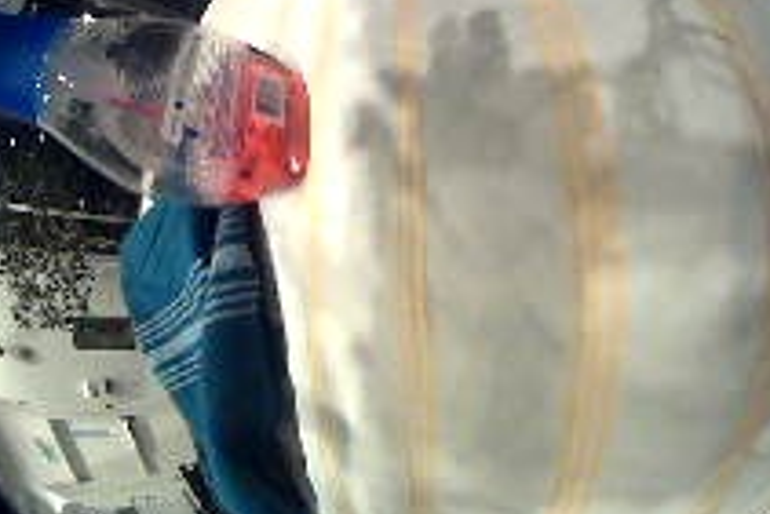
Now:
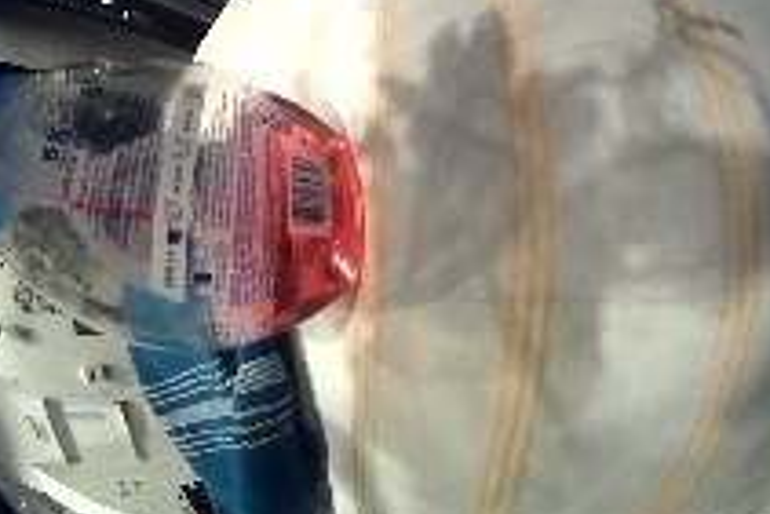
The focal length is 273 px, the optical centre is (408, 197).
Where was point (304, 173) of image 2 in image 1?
[267, 87]
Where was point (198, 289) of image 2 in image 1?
[191, 140]
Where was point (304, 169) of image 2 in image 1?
[268, 85]
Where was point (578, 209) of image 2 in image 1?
[436, 72]
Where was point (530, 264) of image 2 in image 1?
[409, 115]
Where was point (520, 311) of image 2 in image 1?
[404, 148]
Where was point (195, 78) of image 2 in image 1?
[196, 32]
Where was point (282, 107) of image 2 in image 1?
[254, 54]
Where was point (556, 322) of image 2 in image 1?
[428, 148]
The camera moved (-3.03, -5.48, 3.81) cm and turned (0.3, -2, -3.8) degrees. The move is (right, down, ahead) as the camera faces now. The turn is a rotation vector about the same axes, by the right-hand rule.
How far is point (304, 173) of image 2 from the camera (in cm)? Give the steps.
Same point in image 1: (267, 87)
Lens distortion: too large to triangulate
Depth by eye ≈ 9.9 cm
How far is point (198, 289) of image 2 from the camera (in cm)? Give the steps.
Same point in image 1: (191, 140)
Lens distortion: too large to triangulate
Depth by eye ≈ 6.2 cm
